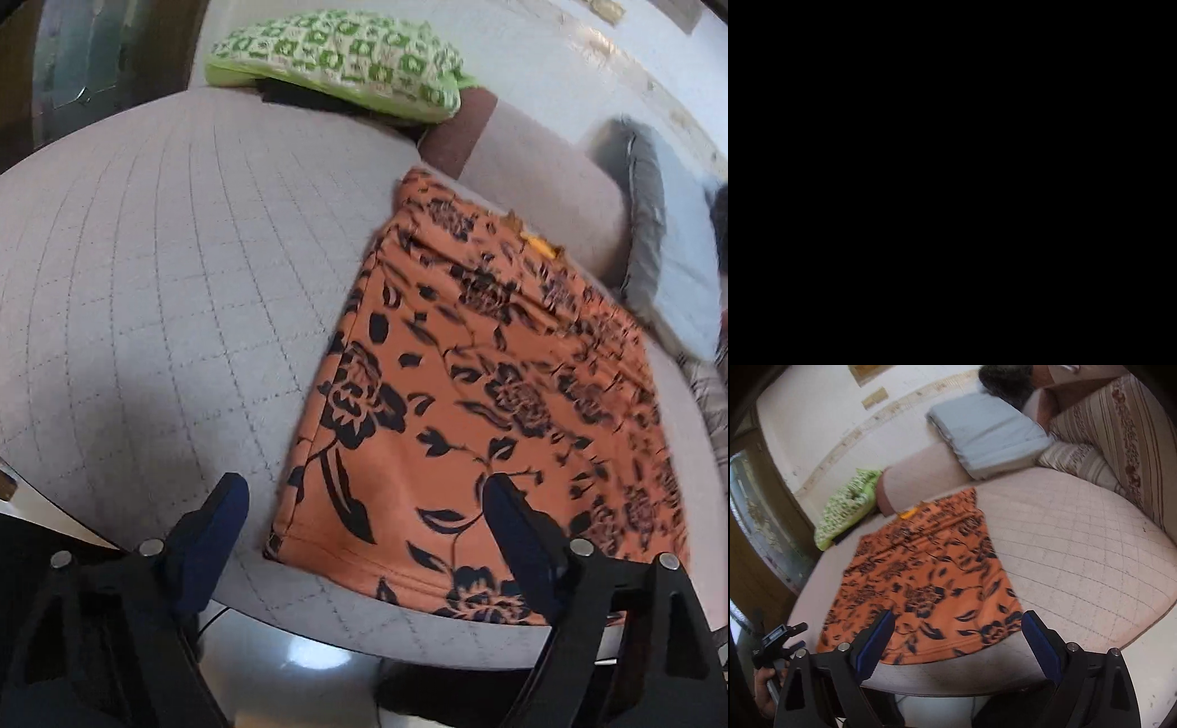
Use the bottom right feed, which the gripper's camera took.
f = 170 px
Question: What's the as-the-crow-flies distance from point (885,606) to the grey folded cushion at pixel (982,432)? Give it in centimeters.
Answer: 64.7 centimeters

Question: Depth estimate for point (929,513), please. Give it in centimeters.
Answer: 51.3 centimeters

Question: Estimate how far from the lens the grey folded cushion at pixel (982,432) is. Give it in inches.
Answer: 20.4 inches

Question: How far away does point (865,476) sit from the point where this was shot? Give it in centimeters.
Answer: 77.5 centimeters

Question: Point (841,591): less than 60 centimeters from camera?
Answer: Yes

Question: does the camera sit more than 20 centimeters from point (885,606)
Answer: Yes

